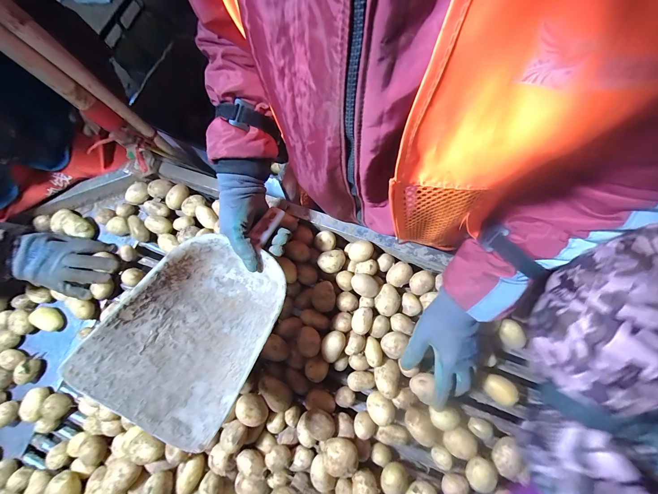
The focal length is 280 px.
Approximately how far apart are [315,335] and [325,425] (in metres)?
0.14

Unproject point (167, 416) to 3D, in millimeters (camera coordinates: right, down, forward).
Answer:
(-178, 188, 312)

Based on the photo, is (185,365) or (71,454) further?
(71,454)

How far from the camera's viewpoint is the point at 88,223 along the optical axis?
0.58m

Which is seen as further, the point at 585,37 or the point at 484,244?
the point at 484,244

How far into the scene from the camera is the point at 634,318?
0.24 m

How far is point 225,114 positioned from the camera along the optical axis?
0.39 metres

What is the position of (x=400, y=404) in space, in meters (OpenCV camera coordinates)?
(0.115, 0.252, 0.451)

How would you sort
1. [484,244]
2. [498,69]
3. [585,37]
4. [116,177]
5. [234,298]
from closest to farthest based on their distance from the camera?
1. [585,37]
2. [498,69]
3. [484,244]
4. [234,298]
5. [116,177]

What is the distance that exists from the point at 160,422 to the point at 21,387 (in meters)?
0.47

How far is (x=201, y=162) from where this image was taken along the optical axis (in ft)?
2.40

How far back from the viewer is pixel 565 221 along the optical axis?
0.28 meters

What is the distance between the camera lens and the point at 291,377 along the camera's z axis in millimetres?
484

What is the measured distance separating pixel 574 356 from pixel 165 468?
1.851ft

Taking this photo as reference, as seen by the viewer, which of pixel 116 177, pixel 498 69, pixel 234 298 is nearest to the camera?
pixel 498 69

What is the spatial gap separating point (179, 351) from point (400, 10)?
415 millimetres

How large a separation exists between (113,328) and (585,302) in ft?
1.70

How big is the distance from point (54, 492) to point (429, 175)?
2.290ft

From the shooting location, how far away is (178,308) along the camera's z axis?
403 mm

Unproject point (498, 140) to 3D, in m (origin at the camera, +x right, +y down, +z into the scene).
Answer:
(0.110, -0.068, 0.182)

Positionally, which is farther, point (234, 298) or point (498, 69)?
point (234, 298)

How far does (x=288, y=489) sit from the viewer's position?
0.43 m

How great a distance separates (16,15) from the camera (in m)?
0.36
